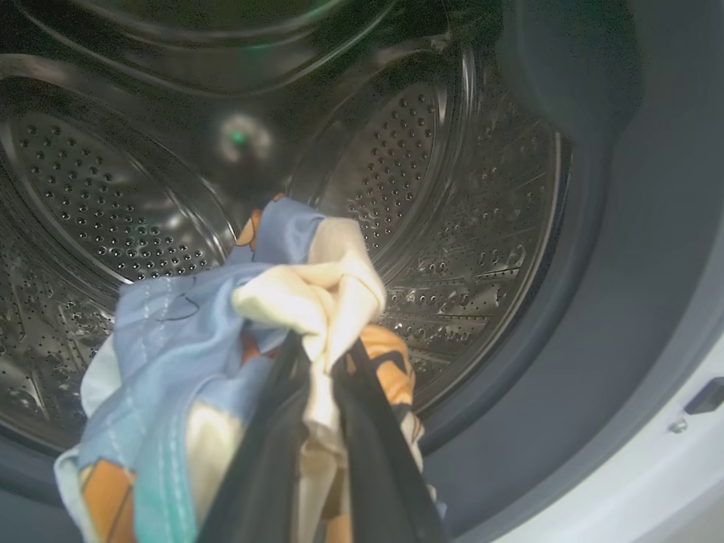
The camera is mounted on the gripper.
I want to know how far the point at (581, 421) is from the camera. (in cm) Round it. roughly 18 centimetres
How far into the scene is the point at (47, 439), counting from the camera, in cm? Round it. roughly 20 centimetres
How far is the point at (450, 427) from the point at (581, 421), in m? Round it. roughly 0.09 metres
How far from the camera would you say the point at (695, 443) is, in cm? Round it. roughly 17 centimetres
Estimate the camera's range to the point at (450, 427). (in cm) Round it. roughly 25 centimetres
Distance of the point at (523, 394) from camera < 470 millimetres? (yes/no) yes
